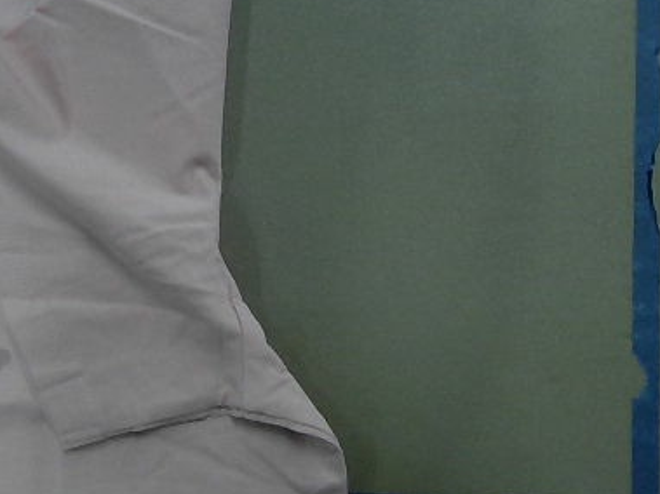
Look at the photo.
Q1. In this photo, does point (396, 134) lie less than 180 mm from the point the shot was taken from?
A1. no

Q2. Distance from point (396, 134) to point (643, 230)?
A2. Best guess: 100 mm.

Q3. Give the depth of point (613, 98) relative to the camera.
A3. Depth: 318 mm.

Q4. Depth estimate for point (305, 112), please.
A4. Maybe 324 mm.

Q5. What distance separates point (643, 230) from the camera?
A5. About 317 mm.

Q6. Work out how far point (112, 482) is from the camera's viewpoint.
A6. That's 324 mm.

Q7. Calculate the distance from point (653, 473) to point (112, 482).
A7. About 211 mm apart.

